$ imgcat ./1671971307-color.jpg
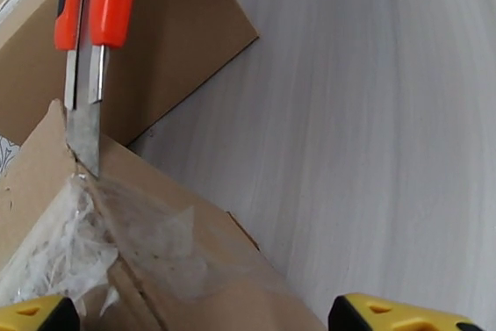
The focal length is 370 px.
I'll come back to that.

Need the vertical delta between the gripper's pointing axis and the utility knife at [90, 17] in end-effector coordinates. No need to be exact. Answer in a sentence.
From the hand camera's perspective, the utility knife at [90, 17] is offset from the gripper centerline by 68 millimetres up.
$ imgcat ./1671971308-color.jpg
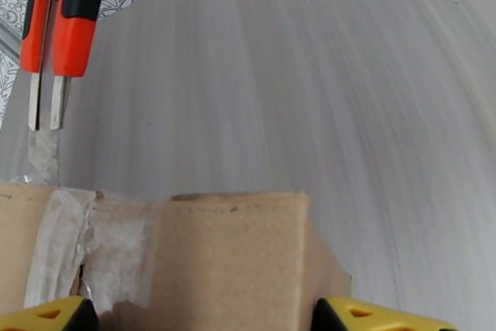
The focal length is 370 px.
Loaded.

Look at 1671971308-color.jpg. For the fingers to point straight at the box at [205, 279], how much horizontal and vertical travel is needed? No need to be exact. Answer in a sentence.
For a straight-on approach to the box at [205, 279], shift the end effector 1 millimetre to the left and 15 millimetres up.
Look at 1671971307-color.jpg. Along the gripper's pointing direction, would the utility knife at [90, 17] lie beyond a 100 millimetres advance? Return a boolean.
False
